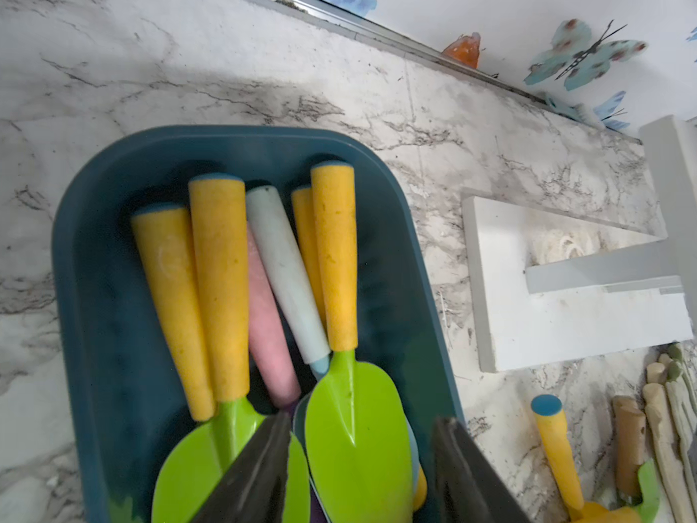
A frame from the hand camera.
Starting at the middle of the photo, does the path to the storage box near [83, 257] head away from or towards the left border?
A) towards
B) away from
A
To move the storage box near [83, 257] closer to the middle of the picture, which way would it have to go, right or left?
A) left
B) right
B
